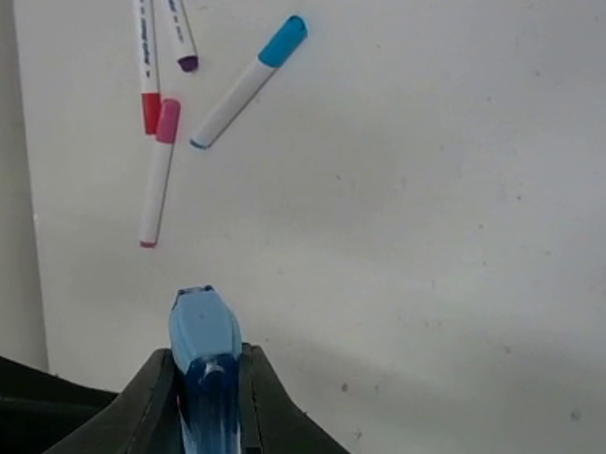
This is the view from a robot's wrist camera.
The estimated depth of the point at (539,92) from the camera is 25.0cm.
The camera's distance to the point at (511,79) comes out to 25.8cm.
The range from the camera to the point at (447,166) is 28.4cm.
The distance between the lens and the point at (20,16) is 67.9cm.
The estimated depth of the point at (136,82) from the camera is 49.1cm.
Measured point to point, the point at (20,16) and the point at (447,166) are 57.7cm apart.
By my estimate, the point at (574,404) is 25.1cm from the camera.
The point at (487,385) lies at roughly 28.0cm from the camera.
